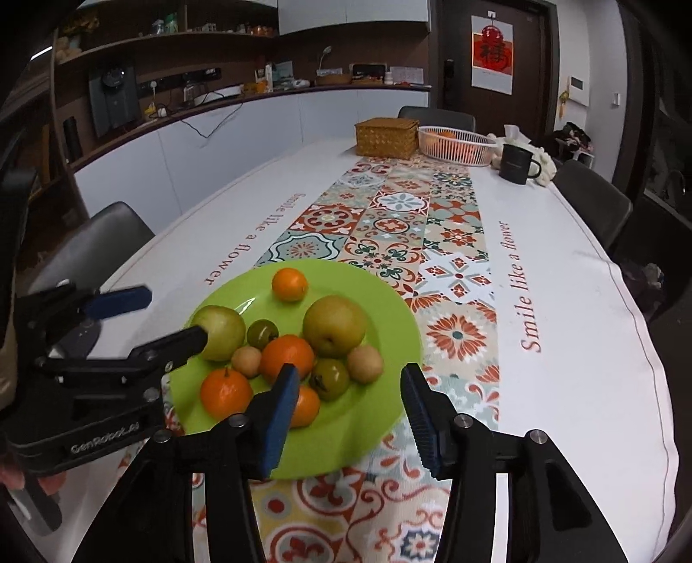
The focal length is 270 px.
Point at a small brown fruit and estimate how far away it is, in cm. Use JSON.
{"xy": [366, 363], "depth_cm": 18.4}
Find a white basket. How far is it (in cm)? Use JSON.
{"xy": [454, 145], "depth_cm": 59.8}
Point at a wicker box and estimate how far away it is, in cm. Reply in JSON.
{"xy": [386, 137], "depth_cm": 62.8}
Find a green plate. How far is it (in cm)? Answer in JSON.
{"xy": [389, 303], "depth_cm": 23.9}
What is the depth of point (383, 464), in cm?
15.7
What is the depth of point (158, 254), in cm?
37.3
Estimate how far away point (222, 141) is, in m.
1.007
